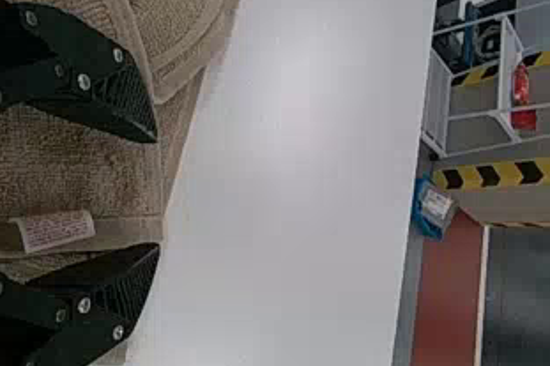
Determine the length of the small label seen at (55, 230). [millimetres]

Roughly 32 mm

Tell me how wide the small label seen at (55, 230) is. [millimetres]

Roughly 15 mm

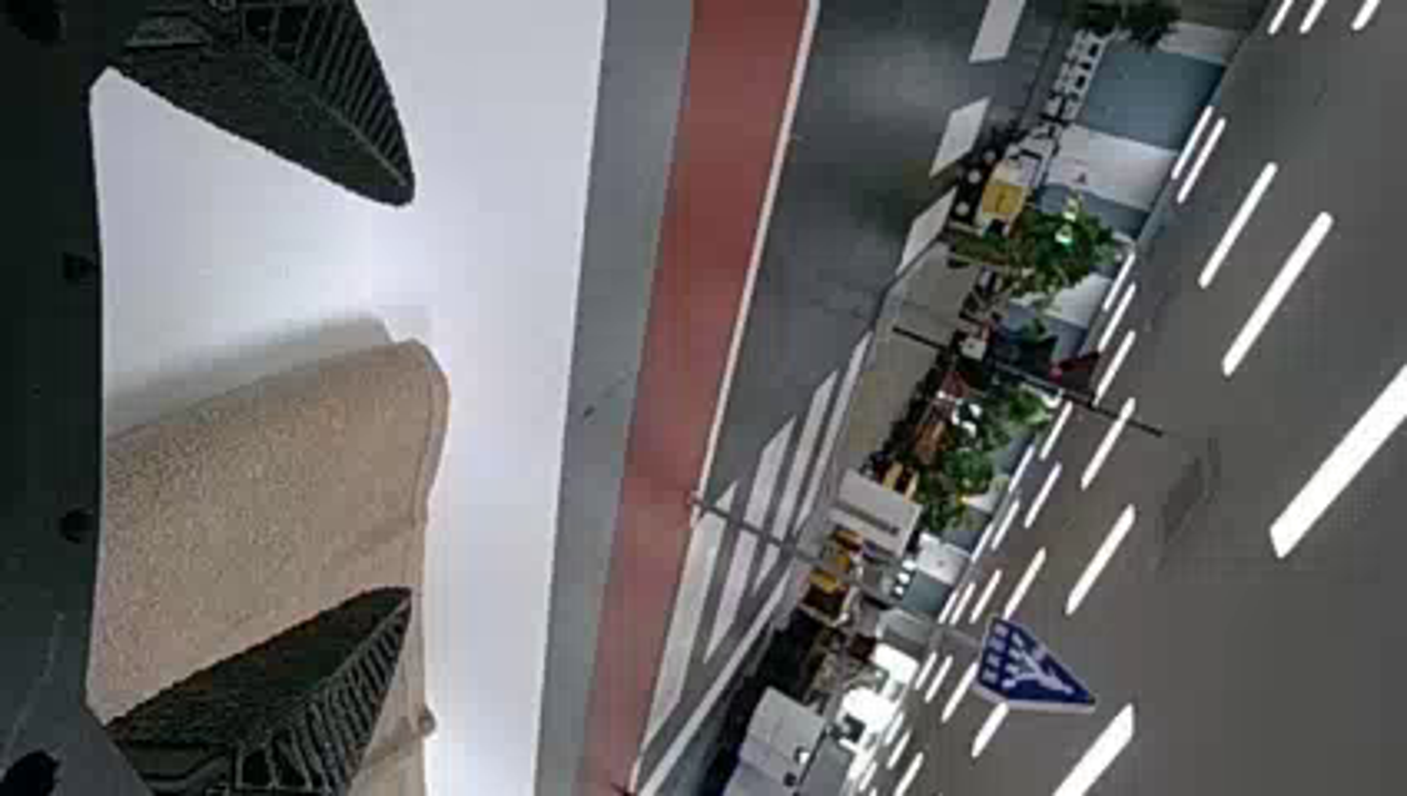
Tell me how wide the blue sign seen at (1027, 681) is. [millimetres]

Roughly 454 mm

